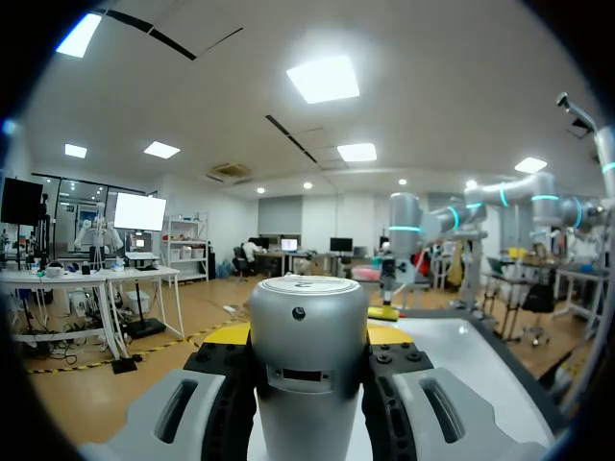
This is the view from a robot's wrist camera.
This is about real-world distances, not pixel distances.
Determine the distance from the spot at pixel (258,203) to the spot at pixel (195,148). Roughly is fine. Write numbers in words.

Three hundred fifteen centimetres.

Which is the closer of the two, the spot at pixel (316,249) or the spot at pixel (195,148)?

The spot at pixel (195,148).

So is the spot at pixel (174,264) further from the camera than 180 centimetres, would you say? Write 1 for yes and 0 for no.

1

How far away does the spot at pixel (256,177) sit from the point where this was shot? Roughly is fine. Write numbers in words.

Four hundred fifty-six centimetres.

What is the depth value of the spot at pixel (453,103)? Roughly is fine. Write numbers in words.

One hundred fifty-four centimetres.

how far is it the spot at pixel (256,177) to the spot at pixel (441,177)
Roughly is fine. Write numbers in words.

Four hundred twenty-two centimetres.

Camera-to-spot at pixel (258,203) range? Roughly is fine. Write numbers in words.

Five hundred ninety-five centimetres.

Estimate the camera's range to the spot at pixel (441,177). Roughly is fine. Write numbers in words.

Three hundred sixty-one centimetres.

